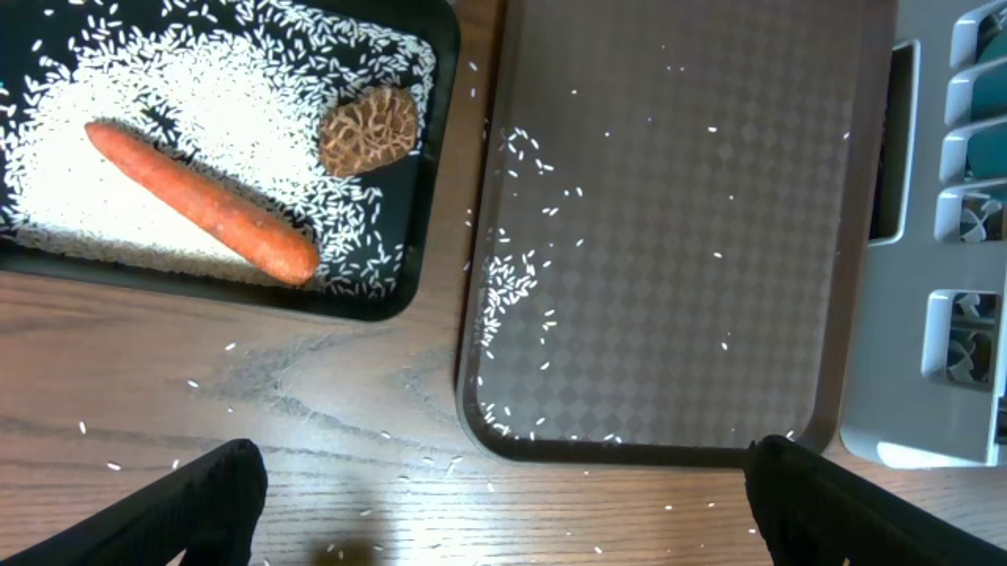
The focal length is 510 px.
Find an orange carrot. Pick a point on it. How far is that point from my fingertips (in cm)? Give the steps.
Where the fingertips would meet: pixel (502, 464), depth ~ 9.5 cm
Orange carrot: pixel (263, 241), depth ~ 27.4 cm
Ahead = object depth - fingertip depth = 27.4 - 9.5 = 17.9 cm
Right of the fingertips ~ -13.0 cm
Down from the fingertips ~ -5.7 cm
Distance = sqrt(ahead**2 + right**2 + down**2) = sqrt(17.9**2 + (-13.0)**2 + (-5.7)**2) = 22.8 cm
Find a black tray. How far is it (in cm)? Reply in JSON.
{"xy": [694, 291], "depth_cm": 36.8}
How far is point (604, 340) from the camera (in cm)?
35.3
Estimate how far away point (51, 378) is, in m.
0.279
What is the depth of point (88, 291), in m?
0.281
